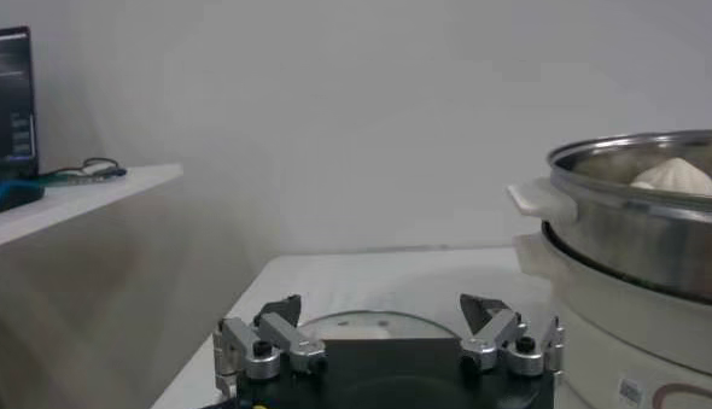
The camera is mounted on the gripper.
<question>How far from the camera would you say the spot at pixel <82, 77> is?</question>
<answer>76.2 centimetres</answer>
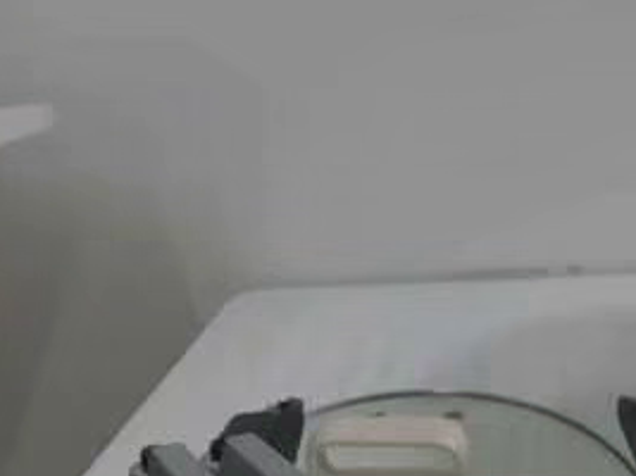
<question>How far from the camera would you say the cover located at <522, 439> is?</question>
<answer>48.2 centimetres</answer>
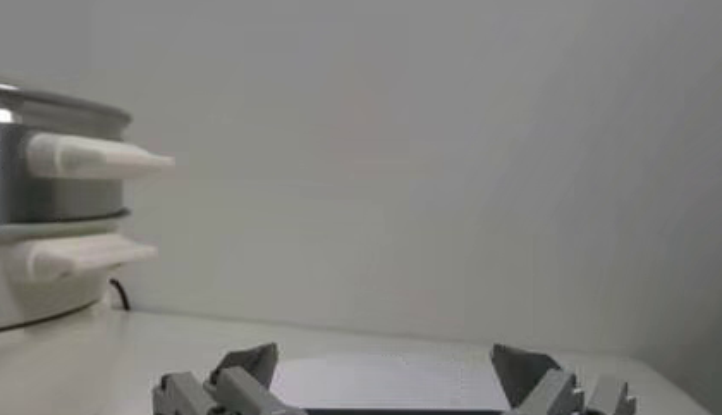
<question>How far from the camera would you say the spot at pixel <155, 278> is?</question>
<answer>70.5 centimetres</answer>
